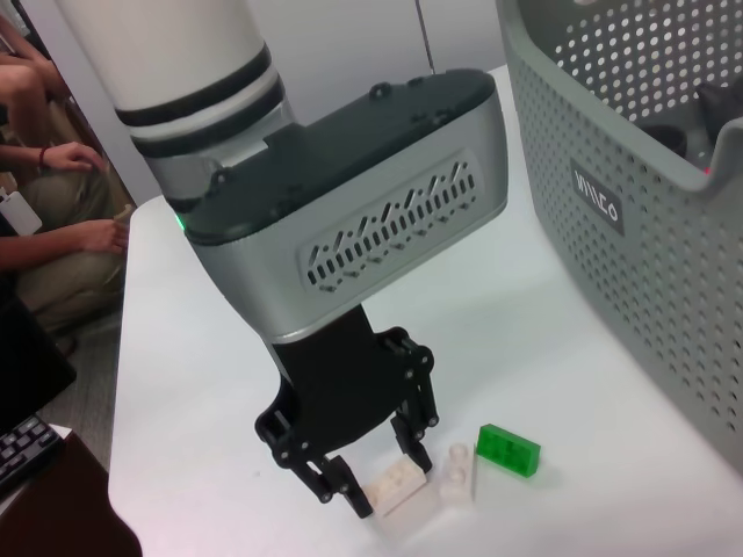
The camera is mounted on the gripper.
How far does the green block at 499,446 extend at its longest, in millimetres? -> ~33 millimetres
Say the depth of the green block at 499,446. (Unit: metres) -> ~0.369 metres
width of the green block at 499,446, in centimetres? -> ~1.7 centimetres
